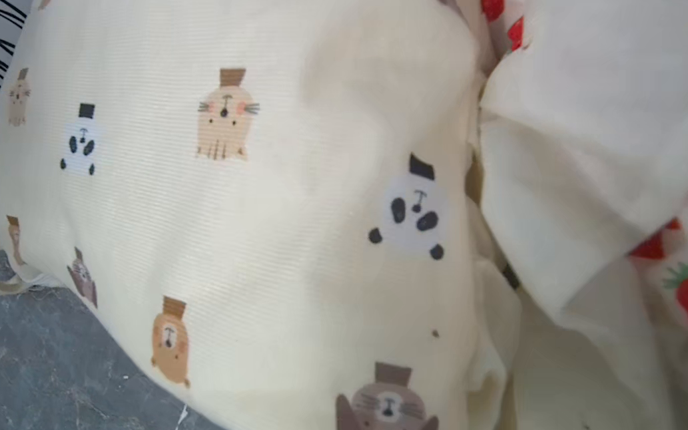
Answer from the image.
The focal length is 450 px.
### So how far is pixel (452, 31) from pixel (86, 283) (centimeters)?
Around 18.5 cm.

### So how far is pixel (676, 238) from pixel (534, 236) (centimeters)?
Around 3.9 cm.

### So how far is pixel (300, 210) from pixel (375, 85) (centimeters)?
Around 4.6 cm.

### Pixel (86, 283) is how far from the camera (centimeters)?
I'd say 20.3 cm.

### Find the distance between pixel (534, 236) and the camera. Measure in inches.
That's 5.8 in.

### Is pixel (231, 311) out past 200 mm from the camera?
No

